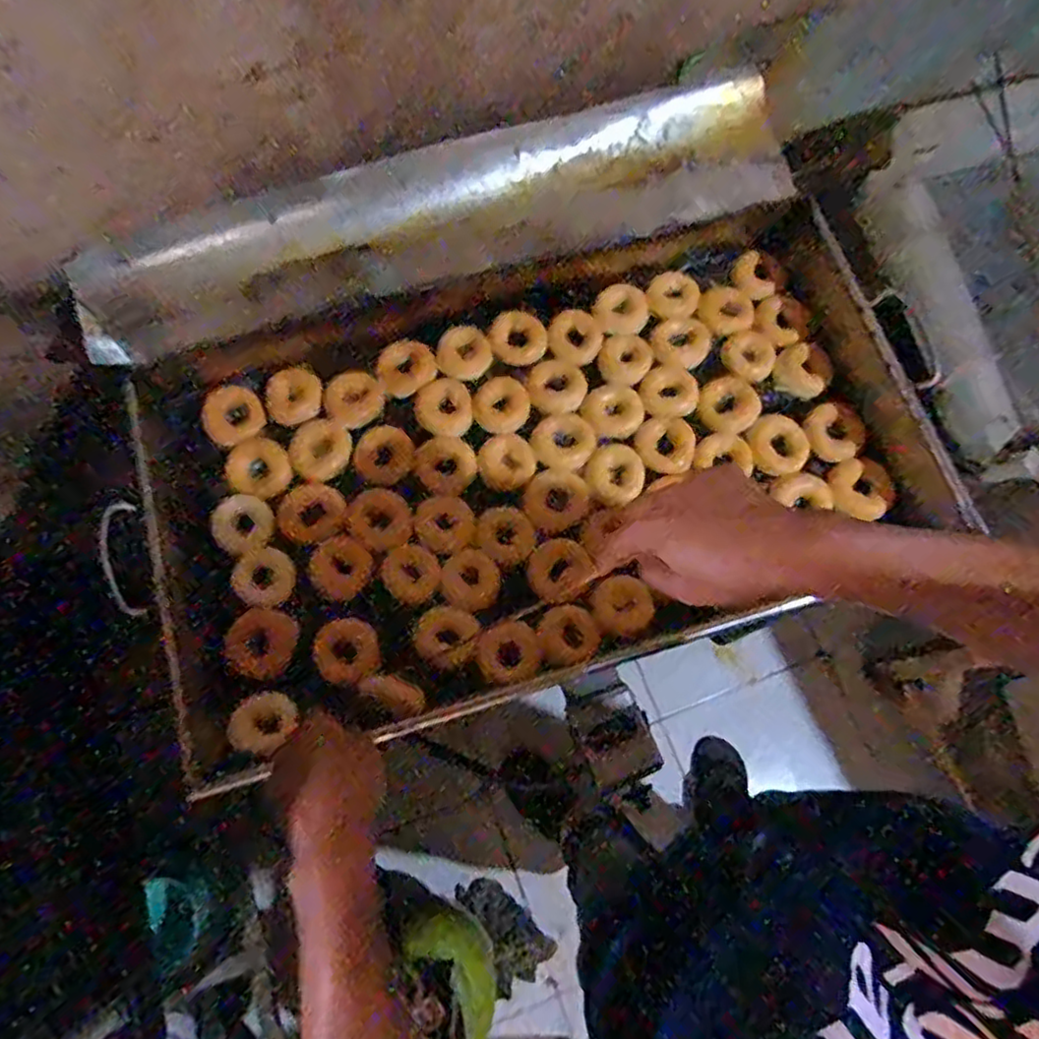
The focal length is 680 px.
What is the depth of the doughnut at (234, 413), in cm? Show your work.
Opposite edges: (203, 429), (259, 398)
Real size ≈ 7.6 cm
Size in the image = √((259 - 203)² + (429 - 398)²) = 64 px
Distance = focal length · real size / size in the image = 680 · 7.6 / 64 = 80.8 cm
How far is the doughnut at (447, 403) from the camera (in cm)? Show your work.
Opposite edges: (444, 377), (444, 436)
Real size ≈ 7.3 cm
Size in the image = 436 - 377 = 59 px
Distance = focal length · real size / size in the image = 680 · 7.3 / 59 = 84.1 cm
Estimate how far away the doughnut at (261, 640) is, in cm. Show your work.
Opposite edges: (224, 643), (297, 643)
Real size ≈ 7.9 cm
Size in the image = 297 - 224 = 73 px
Distance = focal length · real size / size in the image = 680 · 7.9 / 73 = 73.6 cm
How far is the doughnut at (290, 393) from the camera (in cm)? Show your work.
Opposite edges: (293, 367), (293, 427)
Real size ≈ 7.4 cm
Size in the image = 427 - 367 = 60 px
Distance = focal length · real size / size in the image = 680 · 7.4 / 60 = 83.9 cm
